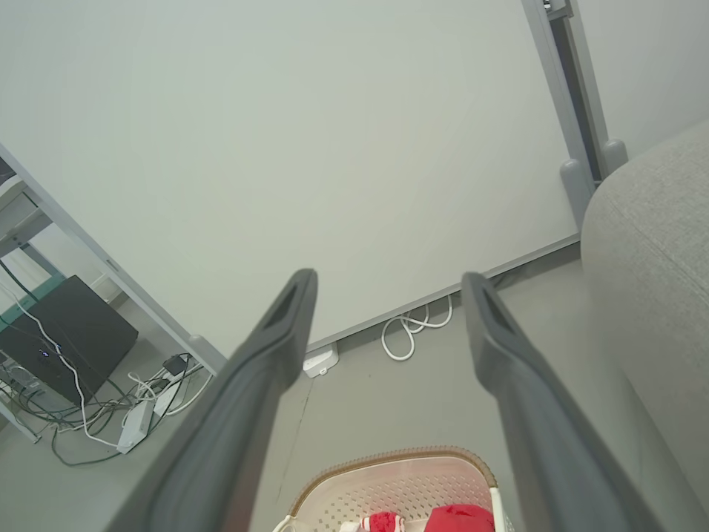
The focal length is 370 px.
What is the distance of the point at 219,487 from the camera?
59 mm

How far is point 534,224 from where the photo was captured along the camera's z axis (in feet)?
2.357

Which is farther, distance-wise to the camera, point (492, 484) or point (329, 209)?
point (329, 209)

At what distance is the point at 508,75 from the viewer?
582 millimetres

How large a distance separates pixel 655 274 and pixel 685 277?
3.1 cm

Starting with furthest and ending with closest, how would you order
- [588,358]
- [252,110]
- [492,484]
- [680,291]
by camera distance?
[252,110] → [588,358] → [492,484] → [680,291]

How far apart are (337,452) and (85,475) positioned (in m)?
1.046

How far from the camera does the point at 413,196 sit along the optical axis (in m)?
0.715

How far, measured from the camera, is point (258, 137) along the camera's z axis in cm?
68.9

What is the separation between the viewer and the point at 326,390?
0.910 metres

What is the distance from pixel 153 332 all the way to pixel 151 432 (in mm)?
968

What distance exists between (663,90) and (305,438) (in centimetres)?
98.1

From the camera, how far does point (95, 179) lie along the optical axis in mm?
772

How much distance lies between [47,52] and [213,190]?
1.151 feet

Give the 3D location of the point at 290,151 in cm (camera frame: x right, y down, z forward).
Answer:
(-12.1, -21.5, 69.6)

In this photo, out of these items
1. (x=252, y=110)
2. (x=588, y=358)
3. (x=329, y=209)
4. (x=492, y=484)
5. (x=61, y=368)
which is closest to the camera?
(x=492, y=484)

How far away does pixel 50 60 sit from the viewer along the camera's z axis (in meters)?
0.658

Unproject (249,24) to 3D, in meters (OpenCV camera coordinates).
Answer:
(-0.170, -0.390, 0.592)

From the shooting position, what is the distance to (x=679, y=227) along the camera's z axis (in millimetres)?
264

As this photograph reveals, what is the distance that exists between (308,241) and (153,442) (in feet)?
2.905

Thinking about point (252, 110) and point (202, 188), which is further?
point (202, 188)

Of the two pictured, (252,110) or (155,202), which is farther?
(155,202)

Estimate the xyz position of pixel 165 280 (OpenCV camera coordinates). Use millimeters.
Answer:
(-444, 35, 895)
